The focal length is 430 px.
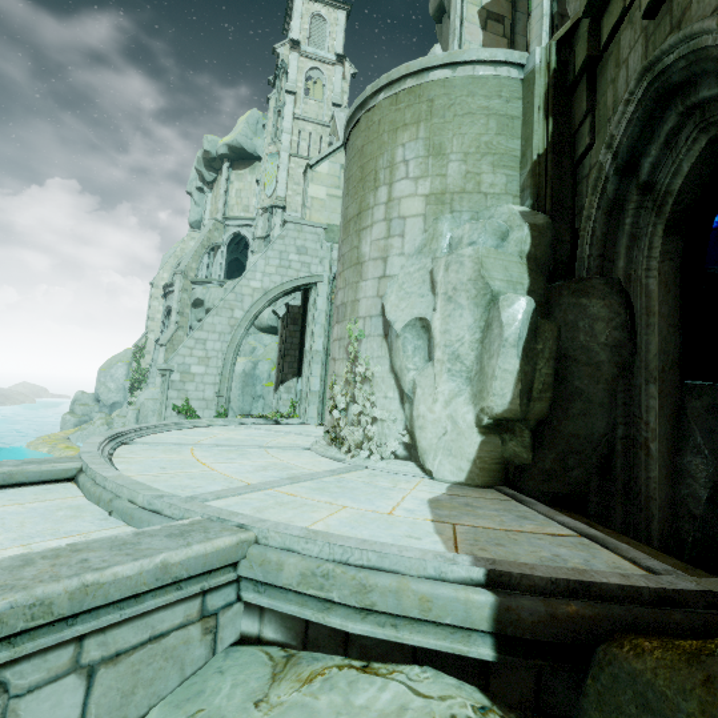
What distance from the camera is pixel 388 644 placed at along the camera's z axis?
10.3 ft

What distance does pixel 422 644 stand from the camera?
9.92 ft

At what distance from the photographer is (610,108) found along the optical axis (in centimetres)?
629

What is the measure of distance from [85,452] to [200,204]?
4399 cm

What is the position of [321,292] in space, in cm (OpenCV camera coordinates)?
(-143, -259, 1627)

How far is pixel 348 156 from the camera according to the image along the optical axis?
9991 mm

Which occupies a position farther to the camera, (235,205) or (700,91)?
(235,205)

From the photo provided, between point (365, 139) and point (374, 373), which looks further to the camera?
point (365, 139)

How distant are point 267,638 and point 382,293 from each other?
238 inches

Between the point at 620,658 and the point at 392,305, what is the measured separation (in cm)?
595

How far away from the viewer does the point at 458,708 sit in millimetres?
2602

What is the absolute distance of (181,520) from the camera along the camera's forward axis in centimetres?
390

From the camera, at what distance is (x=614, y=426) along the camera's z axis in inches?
251

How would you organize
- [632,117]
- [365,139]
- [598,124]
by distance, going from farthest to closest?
[365,139] > [598,124] > [632,117]

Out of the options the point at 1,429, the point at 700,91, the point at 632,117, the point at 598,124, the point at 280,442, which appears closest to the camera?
the point at 700,91

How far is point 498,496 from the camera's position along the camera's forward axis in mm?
6211

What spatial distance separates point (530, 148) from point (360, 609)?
7.77m

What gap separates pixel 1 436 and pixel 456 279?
196 feet

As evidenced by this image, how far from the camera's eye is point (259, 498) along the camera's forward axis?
5098 mm

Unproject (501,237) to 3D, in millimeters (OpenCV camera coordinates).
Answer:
(2377, -2038, 7053)

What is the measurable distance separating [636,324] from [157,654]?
690 centimetres

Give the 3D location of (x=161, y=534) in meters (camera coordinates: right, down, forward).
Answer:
(-1.51, 1.34, 3.30)
